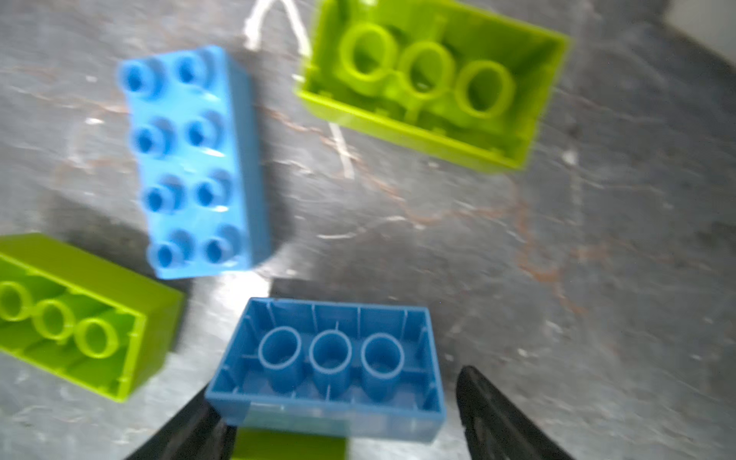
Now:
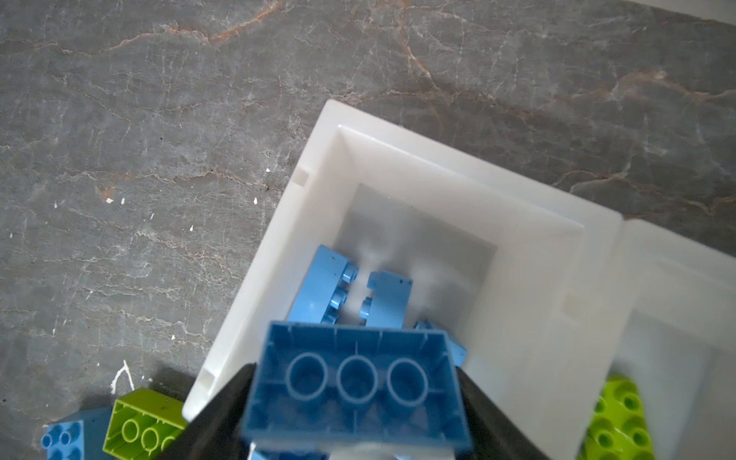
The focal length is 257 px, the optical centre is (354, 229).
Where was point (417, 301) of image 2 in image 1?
out of view
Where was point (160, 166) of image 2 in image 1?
out of view
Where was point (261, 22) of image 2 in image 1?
out of view
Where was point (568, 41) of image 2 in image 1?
out of view
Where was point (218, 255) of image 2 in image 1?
out of view
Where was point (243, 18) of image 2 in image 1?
out of view
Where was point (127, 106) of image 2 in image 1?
out of view
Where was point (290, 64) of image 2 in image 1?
out of view
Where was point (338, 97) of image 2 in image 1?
out of view
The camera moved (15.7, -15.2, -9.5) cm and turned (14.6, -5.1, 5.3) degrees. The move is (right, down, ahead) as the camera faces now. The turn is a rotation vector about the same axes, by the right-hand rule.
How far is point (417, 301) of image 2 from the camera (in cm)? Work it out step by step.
Match in image 1: out of view, so can't triangulate
Depth: about 17.1 cm
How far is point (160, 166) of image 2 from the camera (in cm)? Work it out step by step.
Match in image 1: out of view, so can't triangulate
Depth: about 21.9 cm
